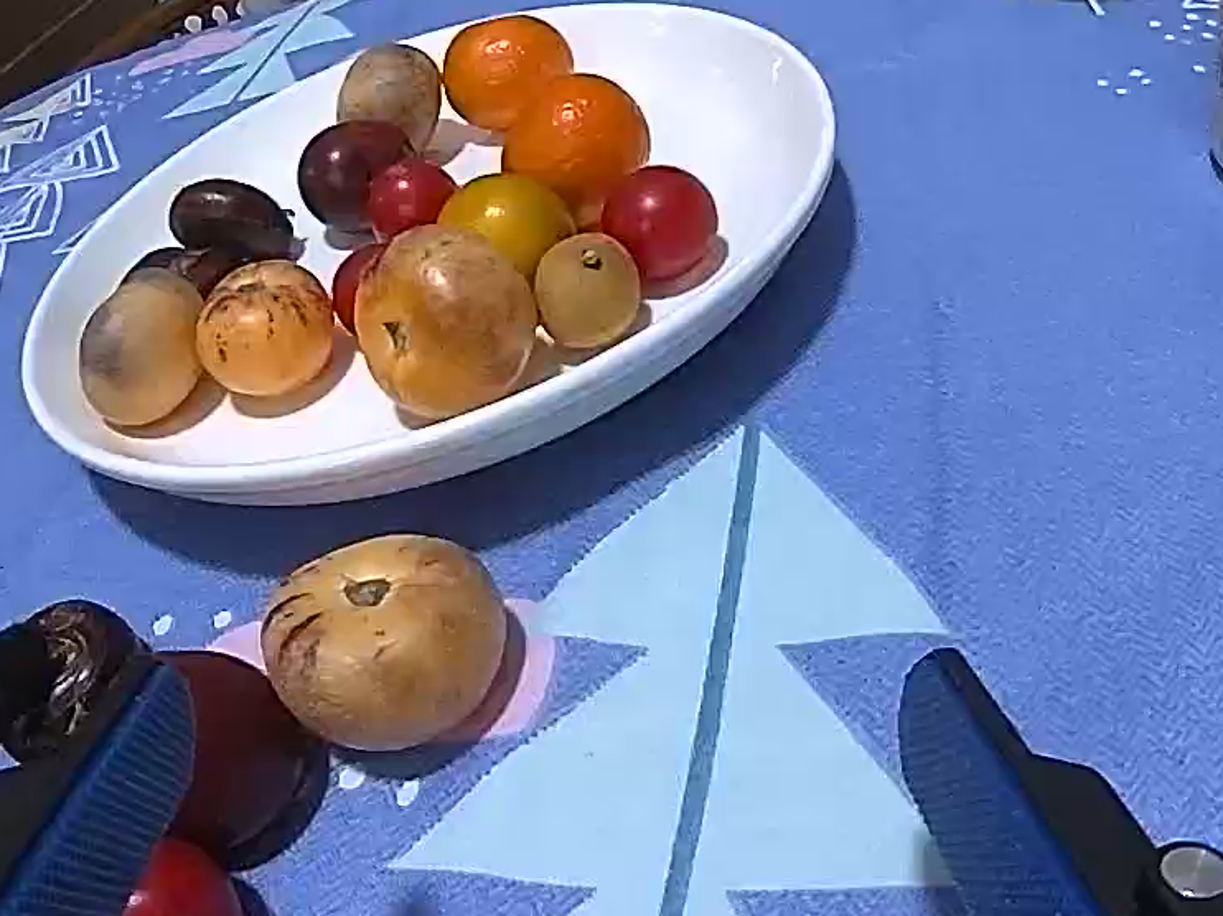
width across the tan fruit at [383, 640]:
5 cm
camera proximity the tan fruit at [383, 640] vs the white plate:
the tan fruit
